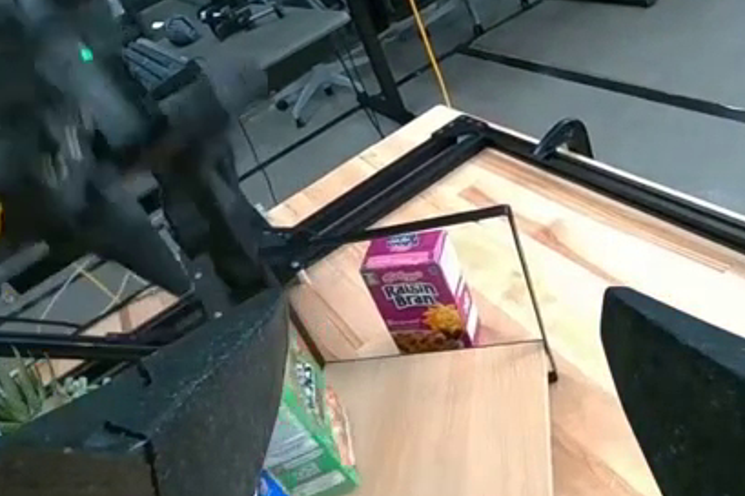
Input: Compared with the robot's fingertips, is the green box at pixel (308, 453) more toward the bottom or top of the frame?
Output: bottom
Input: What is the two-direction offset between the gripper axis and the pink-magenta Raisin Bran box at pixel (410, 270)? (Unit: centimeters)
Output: left: 0.1 and down: 16.6
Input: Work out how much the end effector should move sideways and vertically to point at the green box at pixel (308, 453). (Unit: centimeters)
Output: left: 7.1 and down: 23.9
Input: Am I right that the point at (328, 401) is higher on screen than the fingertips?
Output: no
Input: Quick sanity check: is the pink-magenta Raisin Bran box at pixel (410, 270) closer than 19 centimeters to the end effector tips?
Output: no
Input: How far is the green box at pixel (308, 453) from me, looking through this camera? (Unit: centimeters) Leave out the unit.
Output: 40.0
